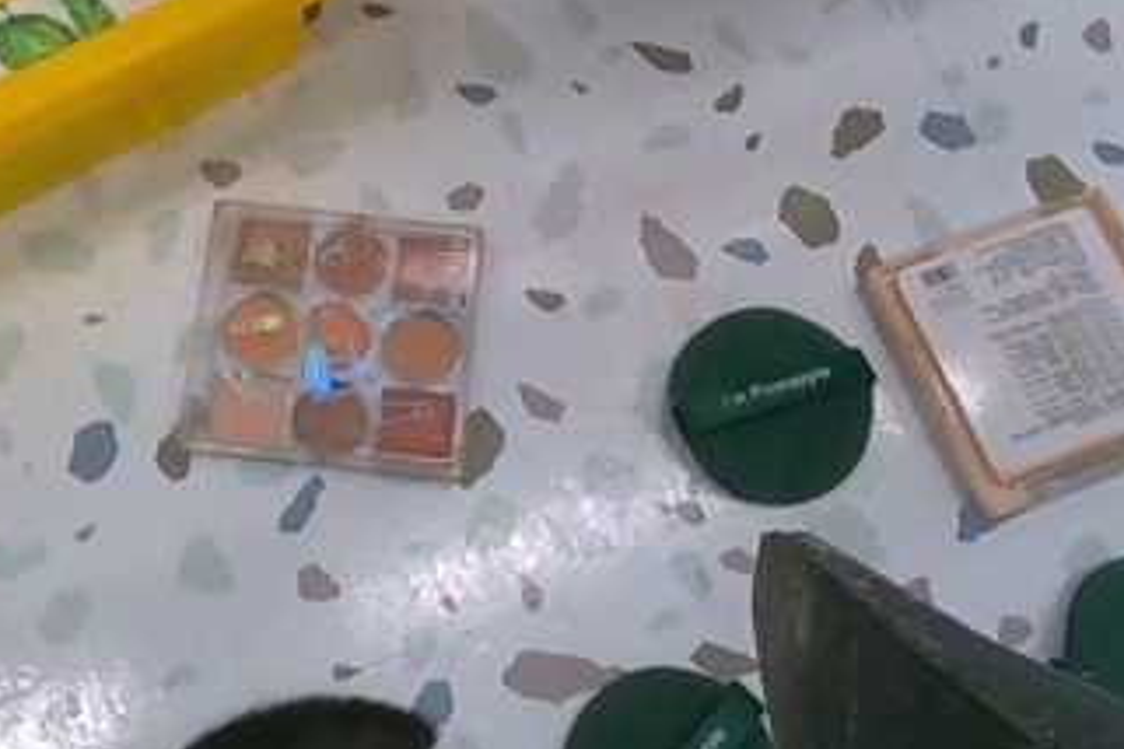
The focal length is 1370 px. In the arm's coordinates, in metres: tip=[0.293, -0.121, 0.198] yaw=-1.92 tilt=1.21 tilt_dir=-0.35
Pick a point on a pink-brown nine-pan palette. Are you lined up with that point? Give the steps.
Pink-brown nine-pan palette: at (334, 337)
Going straight down, the gripper lands at: (380, 721)
Offset right in the picture ≈ -0.012 m
Offset up in the picture ≈ 0.094 m
Picture right, in the arm's axes = (cos(yaw), sin(yaw)) = (cos(-1.92), sin(-1.92)) = (-0.342, -0.940)
Picture up, in the arm's axes = (-sin(yaw), cos(yaw)) = (0.940, -0.342)
Move = offset right × picture right + offset up × picture up = -0.012 × (-0.342, -0.940) + 0.094 × (0.940, -0.342) = (0.092, -0.021) m
New position = tip + move = (0.293, -0.121) + (0.092, -0.021) = (0.385, -0.142) m
Length of the move = √(0.092² + (-0.021)²) = 0.094 m
Lined up (within 0.02 m)? 0.094 ≥ 0.02, so no
